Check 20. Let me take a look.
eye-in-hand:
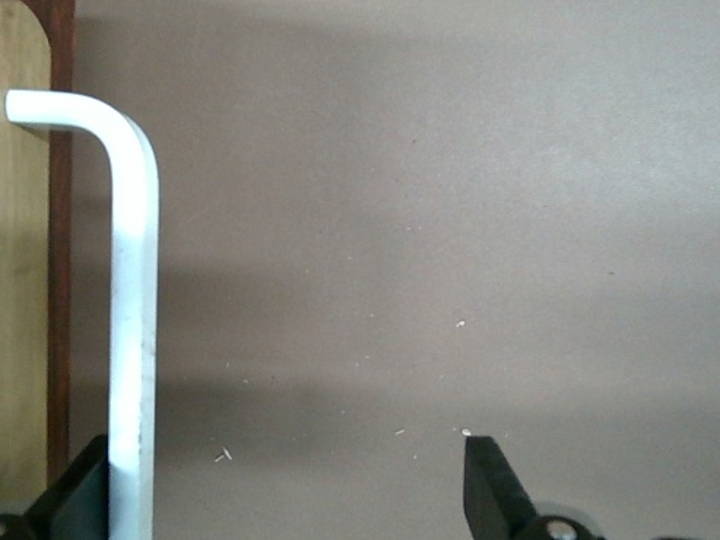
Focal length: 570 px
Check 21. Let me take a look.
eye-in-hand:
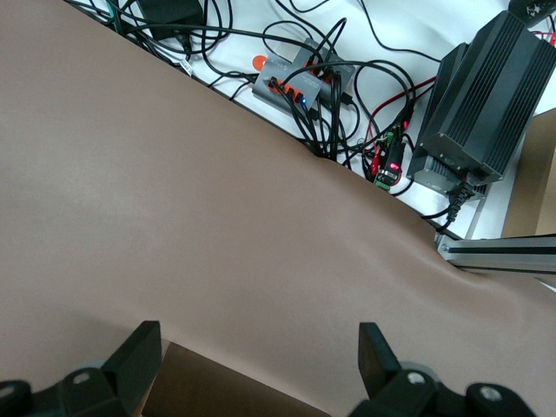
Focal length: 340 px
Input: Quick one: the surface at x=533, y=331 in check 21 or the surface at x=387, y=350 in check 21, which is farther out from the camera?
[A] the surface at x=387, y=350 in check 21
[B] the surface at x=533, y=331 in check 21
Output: [B] the surface at x=533, y=331 in check 21
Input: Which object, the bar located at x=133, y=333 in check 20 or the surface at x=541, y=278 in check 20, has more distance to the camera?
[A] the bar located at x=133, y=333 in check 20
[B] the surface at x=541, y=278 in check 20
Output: [B] the surface at x=541, y=278 in check 20
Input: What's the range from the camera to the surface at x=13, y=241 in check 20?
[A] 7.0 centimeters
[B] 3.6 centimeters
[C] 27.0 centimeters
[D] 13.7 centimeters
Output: [D] 13.7 centimeters
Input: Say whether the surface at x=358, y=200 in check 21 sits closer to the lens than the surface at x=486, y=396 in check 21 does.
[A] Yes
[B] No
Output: [B] No
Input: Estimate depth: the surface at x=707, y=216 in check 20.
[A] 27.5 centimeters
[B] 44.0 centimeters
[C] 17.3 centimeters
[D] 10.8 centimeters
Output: [A] 27.5 centimeters
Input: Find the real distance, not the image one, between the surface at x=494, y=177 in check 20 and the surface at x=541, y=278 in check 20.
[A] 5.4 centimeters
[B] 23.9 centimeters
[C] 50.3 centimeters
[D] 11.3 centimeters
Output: [A] 5.4 centimeters
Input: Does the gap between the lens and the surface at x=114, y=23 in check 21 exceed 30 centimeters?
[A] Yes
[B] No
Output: [A] Yes
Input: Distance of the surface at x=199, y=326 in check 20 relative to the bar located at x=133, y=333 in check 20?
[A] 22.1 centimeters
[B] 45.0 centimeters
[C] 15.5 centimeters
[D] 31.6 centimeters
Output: [C] 15.5 centimeters
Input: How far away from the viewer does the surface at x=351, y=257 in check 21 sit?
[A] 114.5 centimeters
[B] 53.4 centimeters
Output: [B] 53.4 centimeters
